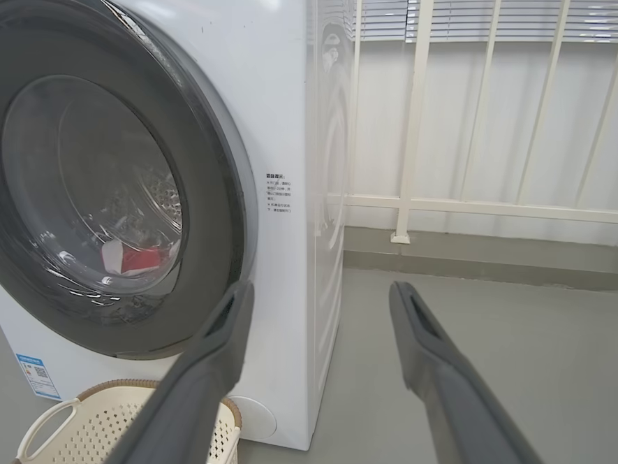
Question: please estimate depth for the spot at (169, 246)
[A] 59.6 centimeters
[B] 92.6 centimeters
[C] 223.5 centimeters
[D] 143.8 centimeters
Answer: [A] 59.6 centimeters

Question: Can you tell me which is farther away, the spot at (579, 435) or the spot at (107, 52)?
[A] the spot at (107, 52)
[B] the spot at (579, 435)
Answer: [B] the spot at (579, 435)

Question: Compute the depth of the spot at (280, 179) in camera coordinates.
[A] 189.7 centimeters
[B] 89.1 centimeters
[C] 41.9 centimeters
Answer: [C] 41.9 centimeters

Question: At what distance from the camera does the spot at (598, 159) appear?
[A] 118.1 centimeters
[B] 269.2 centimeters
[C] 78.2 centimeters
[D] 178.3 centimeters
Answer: [A] 118.1 centimeters

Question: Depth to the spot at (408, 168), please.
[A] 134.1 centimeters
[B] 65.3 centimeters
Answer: [A] 134.1 centimeters

